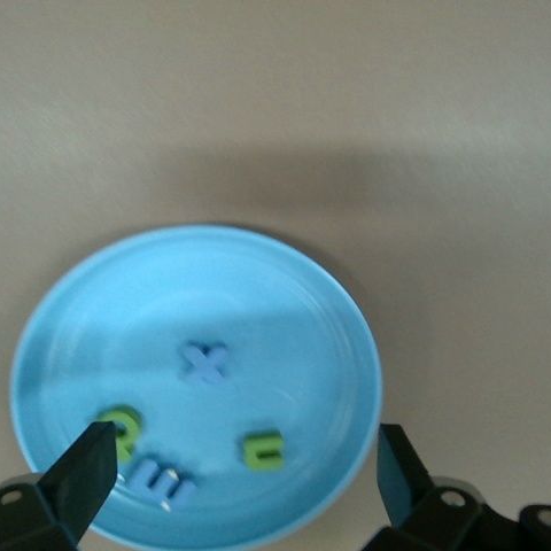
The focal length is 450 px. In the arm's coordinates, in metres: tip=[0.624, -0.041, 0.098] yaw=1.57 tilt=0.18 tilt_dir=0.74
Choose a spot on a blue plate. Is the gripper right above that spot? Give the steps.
Blue plate: at (208, 330)
Where the gripper would land: (236, 350)
Error right in the image: about -0.015 m
Error up in the image: about 0.013 m
Image right, in the arm's axes = (cos(yaw), sin(yaw)) = (cos(1.57), sin(1.57)) = (0.001, 1.000)
Image up, in the arm's axes = (-sin(yaw), cos(yaw)) = (-1.000, 0.001)
Move = error right * image right + error up * image up = -0.015 * (0.001, 1.000) + 0.013 * (-1.000, 0.001) = (-0.013, -0.015) m
Goal = tip + move = (0.624, -0.041) + (-0.013, -0.015) = (0.611, -0.056) m
Length of the move = sqrt((-0.013)^2 + (-0.015)^2) = 0.01985 m
Lined up (within 0.02 m)? 0.01985 < 0.02, so yes
